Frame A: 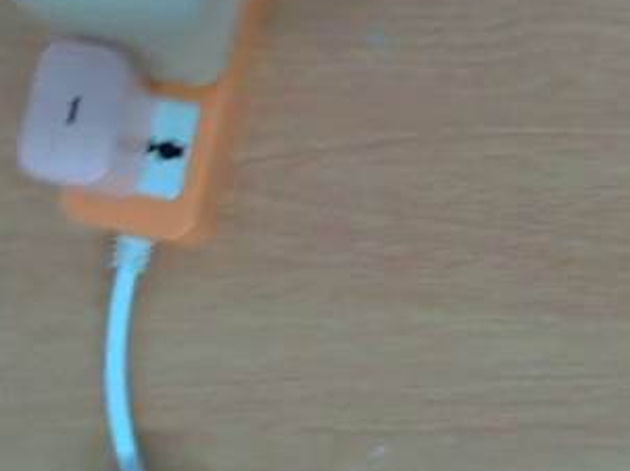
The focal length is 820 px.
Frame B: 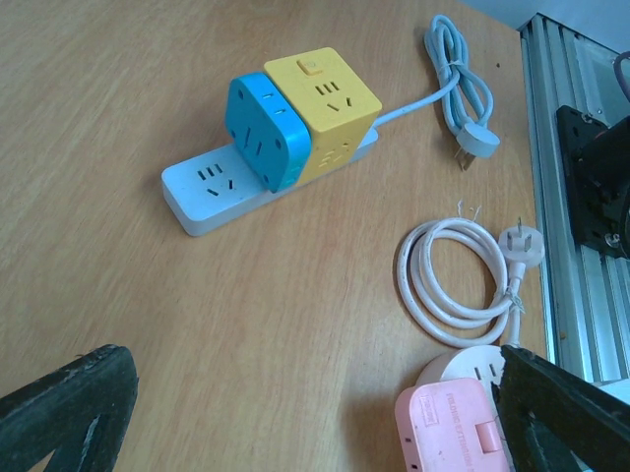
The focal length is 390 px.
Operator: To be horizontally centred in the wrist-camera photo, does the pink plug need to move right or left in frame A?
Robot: right
